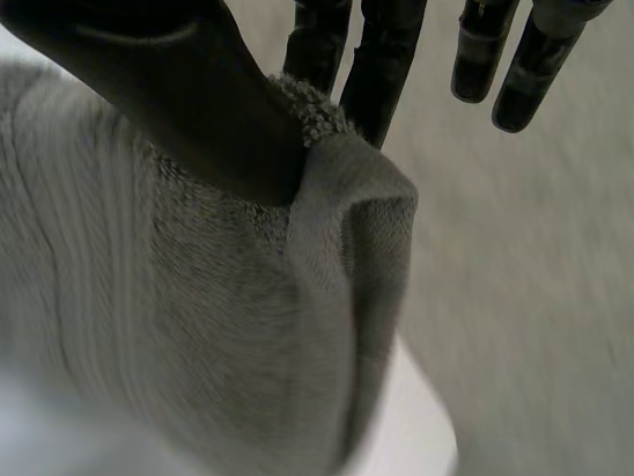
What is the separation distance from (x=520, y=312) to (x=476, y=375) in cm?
10.3

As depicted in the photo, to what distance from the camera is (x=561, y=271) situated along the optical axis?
0.558m

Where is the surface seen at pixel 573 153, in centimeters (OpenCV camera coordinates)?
(31.2, -10.3, 54.0)

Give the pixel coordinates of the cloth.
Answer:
[198,327]

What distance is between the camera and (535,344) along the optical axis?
58.2 centimetres

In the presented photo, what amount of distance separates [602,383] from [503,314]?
5.41 inches

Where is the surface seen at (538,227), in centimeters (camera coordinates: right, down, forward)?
(28.1, -1.3, 56.7)

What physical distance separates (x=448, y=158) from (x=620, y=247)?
0.236 meters

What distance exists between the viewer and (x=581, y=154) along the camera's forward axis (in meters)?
0.535

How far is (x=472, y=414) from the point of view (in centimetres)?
51.6

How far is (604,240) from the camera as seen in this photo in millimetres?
531

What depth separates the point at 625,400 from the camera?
53.3 centimetres

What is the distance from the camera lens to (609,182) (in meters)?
0.523

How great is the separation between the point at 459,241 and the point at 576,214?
0.483ft

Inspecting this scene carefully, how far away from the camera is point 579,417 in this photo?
561 mm
